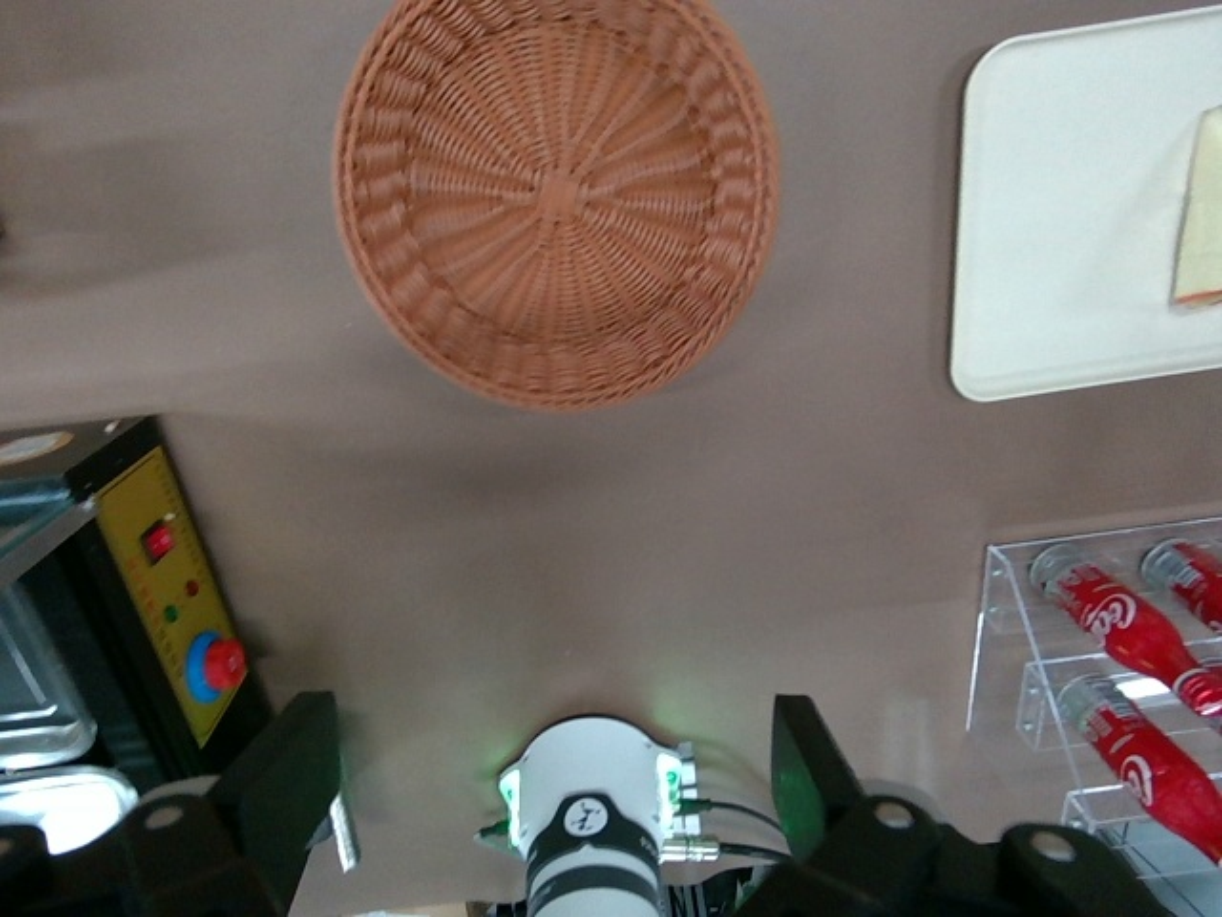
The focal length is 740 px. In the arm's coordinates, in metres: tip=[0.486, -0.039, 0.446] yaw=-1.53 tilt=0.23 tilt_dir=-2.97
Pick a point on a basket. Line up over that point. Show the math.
Basket: pixel (558, 163)
Spot straight below the gripper: (577, 316)
Error right in the picture: about -0.011 m
Error up in the picture: about 0.109 m
Picture right, in the arm's axes = (cos(yaw), sin(yaw)) = (cos(-1.53), sin(-1.53)) = (0.041, -0.999)
Picture up, in the arm's axes = (-sin(yaw), cos(yaw)) = (0.999, 0.041)
Move = error right * picture right + error up * picture up = -0.011 * (0.041, -0.999) + 0.109 * (0.999, 0.041) = (0.108, 0.015) m
New position = tip + move = (0.486, -0.039) + (0.108, 0.015) = (0.594, -0.024) m
Length of the move = sqrt(0.108^2 + 0.015^2) = 0.109 m
Lined up to begin with (within 0.02 m)? 0.109 >= 0.02, so no
